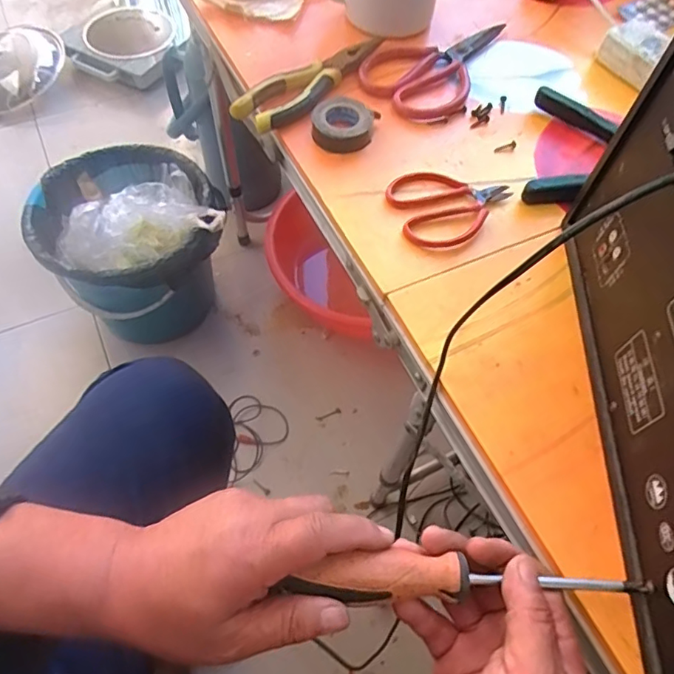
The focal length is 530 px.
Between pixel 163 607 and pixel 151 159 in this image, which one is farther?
pixel 151 159

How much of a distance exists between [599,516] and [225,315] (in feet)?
2.631

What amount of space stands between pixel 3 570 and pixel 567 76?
617 mm

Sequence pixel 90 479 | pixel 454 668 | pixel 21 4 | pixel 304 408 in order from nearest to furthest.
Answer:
pixel 454 668, pixel 90 479, pixel 304 408, pixel 21 4

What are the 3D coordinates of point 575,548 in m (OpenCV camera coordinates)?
(0.140, 0.125, 0.314)

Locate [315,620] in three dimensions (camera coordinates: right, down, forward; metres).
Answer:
(-0.011, 0.147, 0.277)

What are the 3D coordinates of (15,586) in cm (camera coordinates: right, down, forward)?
(-15.7, 12.2, 26.0)

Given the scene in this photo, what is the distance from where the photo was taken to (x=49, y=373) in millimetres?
943

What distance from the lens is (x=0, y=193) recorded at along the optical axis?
1416 mm

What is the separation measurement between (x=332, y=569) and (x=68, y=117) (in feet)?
4.671

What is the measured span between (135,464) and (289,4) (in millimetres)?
501

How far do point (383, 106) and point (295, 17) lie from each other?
0.170 meters

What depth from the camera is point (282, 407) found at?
931 mm

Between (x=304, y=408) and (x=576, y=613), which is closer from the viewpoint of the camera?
(x=576, y=613)

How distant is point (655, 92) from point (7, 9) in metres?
1.969

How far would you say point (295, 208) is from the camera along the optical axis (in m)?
1.007

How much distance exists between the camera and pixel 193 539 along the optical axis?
28.0cm

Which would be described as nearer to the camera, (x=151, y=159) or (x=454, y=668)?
(x=454, y=668)

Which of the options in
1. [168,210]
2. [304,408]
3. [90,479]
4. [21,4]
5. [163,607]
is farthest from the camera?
[21,4]

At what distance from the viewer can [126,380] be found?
465 millimetres

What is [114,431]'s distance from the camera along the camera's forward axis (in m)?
0.449

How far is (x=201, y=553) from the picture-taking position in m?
0.269

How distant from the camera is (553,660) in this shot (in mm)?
254
